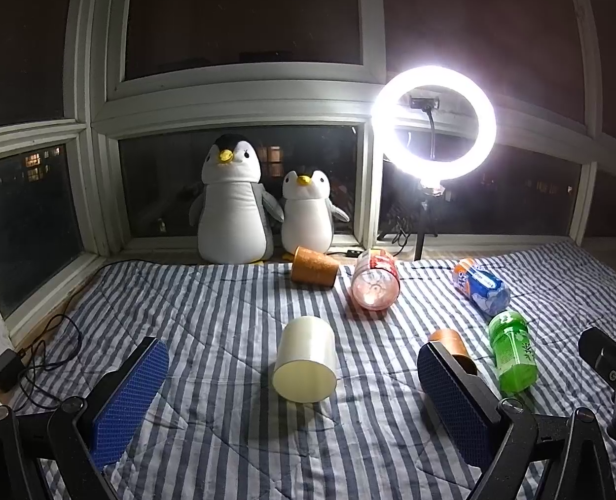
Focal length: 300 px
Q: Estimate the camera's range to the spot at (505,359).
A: Roughly 327 mm.
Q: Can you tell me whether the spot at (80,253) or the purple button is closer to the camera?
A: This image doesn't seem to have a purple button in it.
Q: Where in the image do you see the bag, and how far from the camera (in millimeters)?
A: The camera can't see the bag from here.
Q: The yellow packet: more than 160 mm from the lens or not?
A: There isn't a yellow packet in this view.
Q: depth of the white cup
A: Roughly 315 mm.
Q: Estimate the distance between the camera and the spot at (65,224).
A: Roughly 601 mm.
